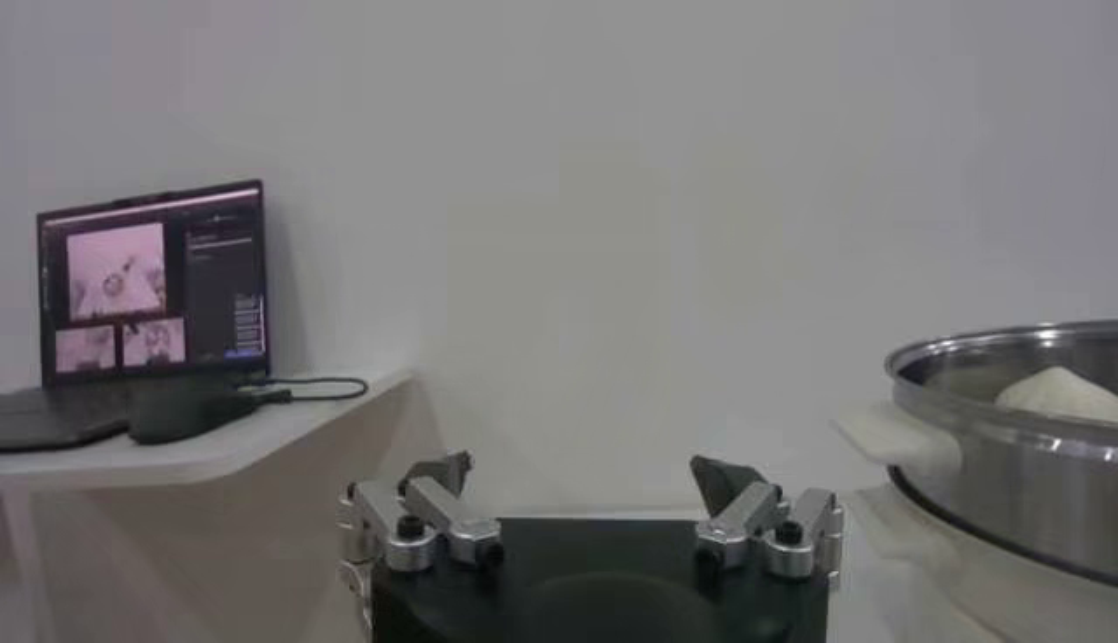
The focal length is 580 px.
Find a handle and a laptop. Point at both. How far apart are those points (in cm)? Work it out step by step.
Handle: pixel (895, 439), depth ≈ 32.6 cm
Laptop: pixel (152, 311), depth ≈ 75.0 cm
Difference across the image ≈ 73.4 cm
Depth difference = 75.0 − 32.6 = 42.4 cm
Straight-line distance = √(difference across the image² + depth difference²) = √(73.4² + 42.4²) = 84.8 cm
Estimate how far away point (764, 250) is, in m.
0.649
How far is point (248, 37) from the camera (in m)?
0.746
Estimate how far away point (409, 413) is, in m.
0.746
